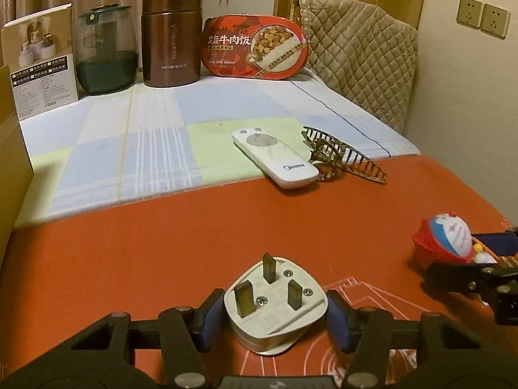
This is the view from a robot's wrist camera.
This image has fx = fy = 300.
From the viewpoint of the camera, is the white remote to the right or left of the green jar?
Right.

what sideways direction should the figurine move in to be centred in the image horizontally?
Left.

Does the white three-pin plug span less than 0.1 metres in width?
Yep.

To bring the white three-pin plug over to the checked cloth near (158, 139), does the robot need to move it down or up in the image?
Up.

